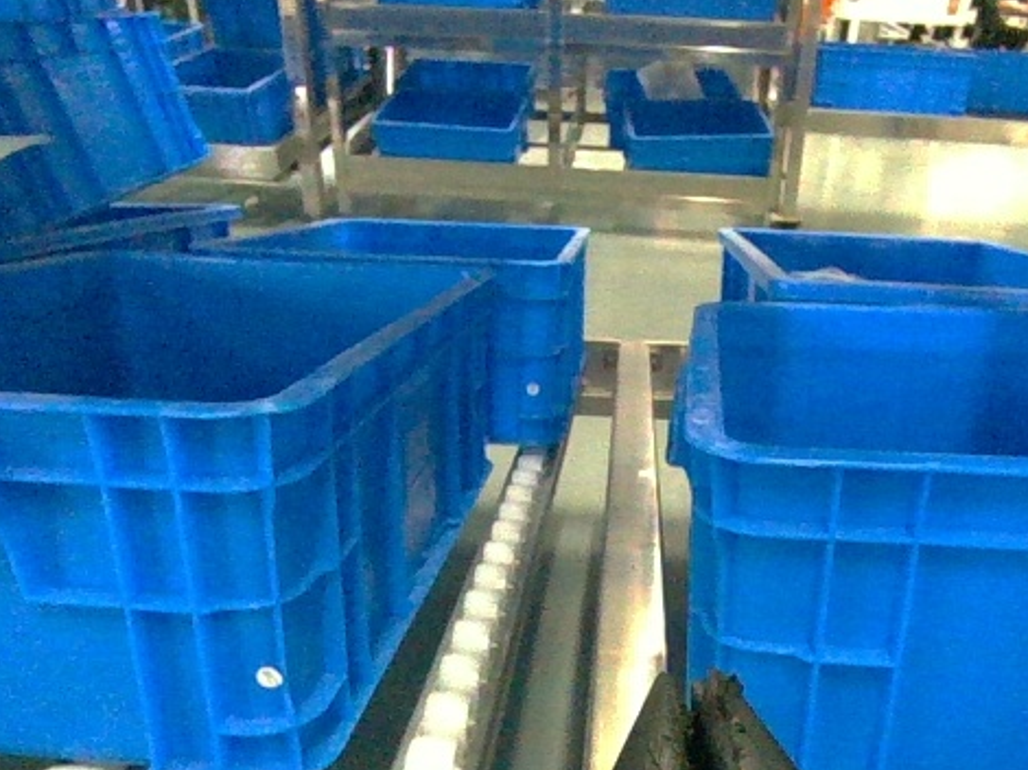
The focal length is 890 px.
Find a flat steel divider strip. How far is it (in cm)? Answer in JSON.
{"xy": [626, 600], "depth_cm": 50.7}
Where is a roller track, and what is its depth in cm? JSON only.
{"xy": [460, 687], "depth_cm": 45.4}
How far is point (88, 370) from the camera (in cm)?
66.3
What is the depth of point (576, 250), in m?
0.835
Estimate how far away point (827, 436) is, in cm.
61.9
